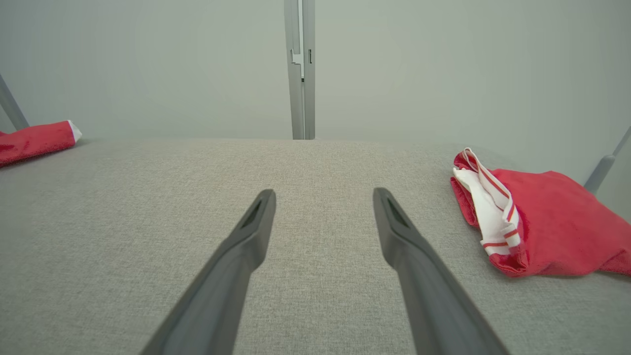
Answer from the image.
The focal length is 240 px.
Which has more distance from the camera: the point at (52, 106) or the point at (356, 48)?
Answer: The point at (52, 106).
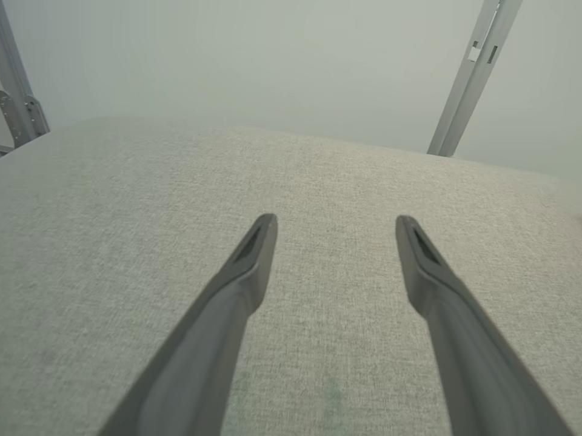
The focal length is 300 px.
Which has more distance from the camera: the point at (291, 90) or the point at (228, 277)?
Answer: The point at (291, 90).
